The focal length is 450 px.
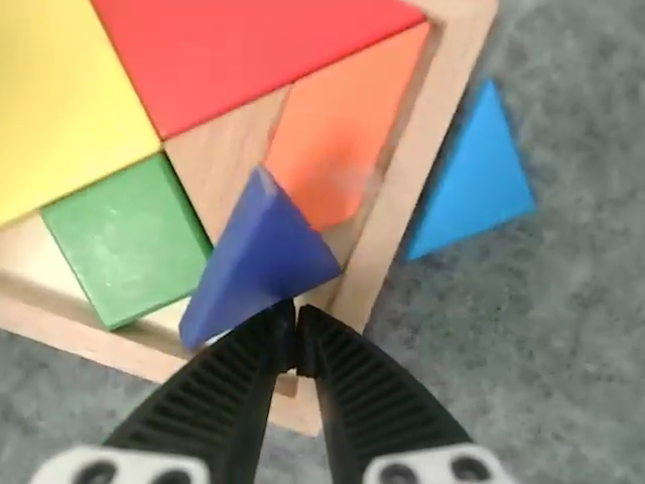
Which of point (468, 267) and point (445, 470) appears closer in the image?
point (445, 470)

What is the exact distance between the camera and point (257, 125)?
0.11 meters

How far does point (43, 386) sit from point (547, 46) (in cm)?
16.6

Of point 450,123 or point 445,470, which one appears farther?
point 450,123

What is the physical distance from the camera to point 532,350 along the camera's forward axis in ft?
0.42

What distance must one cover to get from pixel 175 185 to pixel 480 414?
105 millimetres

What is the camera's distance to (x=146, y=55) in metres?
0.11

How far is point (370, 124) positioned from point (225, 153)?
36 millimetres

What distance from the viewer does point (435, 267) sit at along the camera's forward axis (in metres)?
0.12

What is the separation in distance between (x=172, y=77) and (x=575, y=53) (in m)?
0.10

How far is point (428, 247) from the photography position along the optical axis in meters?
0.12

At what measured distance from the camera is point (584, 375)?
0.13 metres

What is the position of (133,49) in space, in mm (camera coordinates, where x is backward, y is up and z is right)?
(-105, 44, -46)

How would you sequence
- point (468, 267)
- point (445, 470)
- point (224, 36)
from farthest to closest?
point (468, 267) → point (224, 36) → point (445, 470)

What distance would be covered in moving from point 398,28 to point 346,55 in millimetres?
13

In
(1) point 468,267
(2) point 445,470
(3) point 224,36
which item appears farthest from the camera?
(1) point 468,267

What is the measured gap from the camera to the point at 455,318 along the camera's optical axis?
0.13 m

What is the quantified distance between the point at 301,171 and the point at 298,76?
0.072 ft

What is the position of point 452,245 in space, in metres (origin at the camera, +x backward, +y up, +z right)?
(-0.124, -0.001, 0.033)

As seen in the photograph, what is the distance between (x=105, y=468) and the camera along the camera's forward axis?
2.80 inches

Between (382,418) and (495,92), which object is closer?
(382,418)

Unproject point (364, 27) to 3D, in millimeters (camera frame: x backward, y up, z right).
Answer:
(-104, 49, 7)

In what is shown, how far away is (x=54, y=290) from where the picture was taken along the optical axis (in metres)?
0.12
